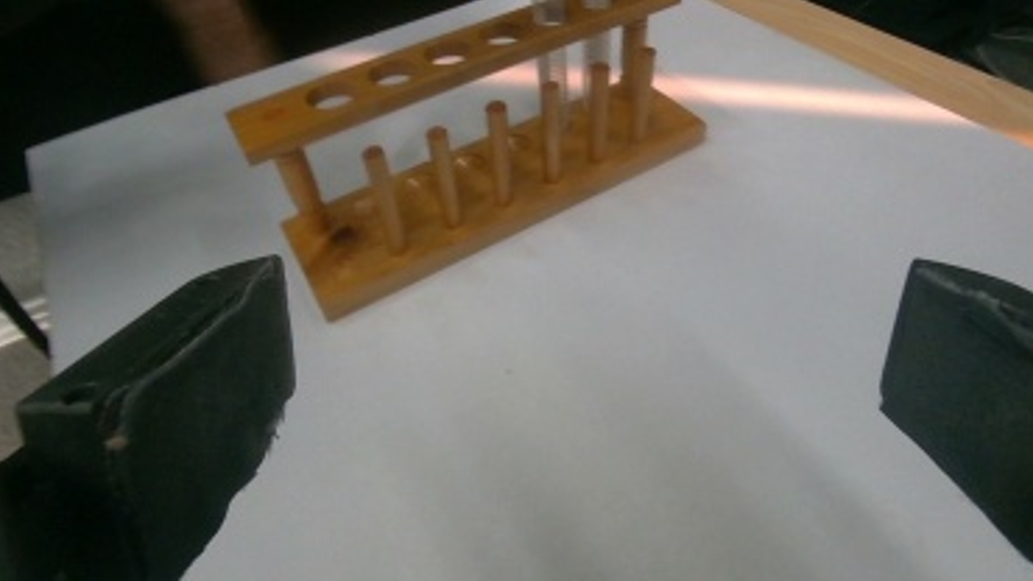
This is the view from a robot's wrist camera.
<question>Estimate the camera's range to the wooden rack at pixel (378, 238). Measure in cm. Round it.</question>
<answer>31 cm</answer>
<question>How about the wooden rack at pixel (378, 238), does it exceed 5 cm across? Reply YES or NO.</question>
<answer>YES</answer>
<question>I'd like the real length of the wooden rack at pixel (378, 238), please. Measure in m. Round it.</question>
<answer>0.20 m</answer>
